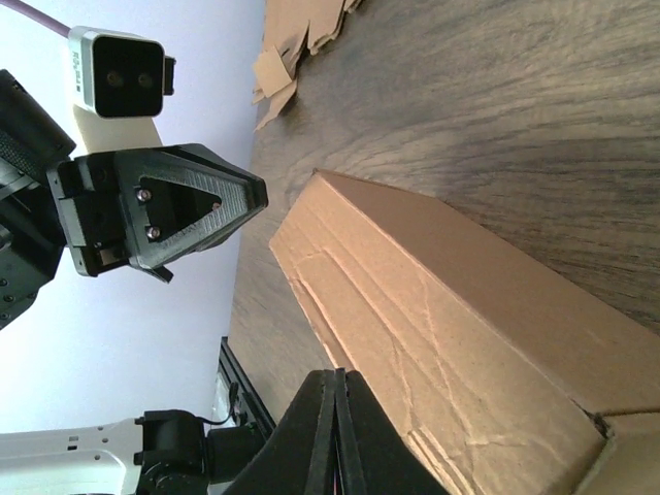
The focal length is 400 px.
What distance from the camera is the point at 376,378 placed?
0.443ft

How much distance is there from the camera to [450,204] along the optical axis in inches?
10.04

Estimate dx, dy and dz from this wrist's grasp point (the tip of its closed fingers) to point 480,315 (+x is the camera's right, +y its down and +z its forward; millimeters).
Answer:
(41, -15, 18)

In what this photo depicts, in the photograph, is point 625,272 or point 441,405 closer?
point 441,405

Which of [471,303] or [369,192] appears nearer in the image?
[471,303]

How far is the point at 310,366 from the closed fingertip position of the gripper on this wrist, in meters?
0.34

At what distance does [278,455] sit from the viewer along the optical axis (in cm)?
5.7

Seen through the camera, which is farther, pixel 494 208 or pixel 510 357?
pixel 494 208

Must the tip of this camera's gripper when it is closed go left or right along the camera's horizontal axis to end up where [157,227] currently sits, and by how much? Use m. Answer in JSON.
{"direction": "left", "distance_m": 0.097}

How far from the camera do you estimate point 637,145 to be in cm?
16.1

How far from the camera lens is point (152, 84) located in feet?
0.76

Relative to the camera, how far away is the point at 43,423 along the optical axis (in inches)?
26.71

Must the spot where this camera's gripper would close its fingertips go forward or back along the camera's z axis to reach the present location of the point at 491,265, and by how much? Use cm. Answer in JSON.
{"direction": "forward", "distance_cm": 6.9}

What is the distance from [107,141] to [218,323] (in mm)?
604

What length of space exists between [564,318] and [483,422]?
0.06m

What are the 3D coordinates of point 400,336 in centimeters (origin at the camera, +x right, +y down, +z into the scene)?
(2.4, 3.0, 13.3)

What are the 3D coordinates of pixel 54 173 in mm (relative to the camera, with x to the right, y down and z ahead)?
(-144, -39, 209)

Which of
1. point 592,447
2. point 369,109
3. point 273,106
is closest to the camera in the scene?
point 592,447

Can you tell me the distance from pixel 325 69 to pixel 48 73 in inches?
18.14

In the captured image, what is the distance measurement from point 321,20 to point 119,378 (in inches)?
26.54

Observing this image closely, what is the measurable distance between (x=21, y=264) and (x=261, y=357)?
0.35m

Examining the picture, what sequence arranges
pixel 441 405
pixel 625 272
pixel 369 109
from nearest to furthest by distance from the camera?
pixel 441 405
pixel 625 272
pixel 369 109

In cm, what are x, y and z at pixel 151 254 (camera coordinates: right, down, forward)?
(-10.0, 0.4, 22.6)

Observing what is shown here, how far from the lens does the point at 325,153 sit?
43.3cm

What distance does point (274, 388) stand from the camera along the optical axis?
0.51 metres

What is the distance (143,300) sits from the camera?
28.35 inches

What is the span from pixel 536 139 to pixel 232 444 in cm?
46.8
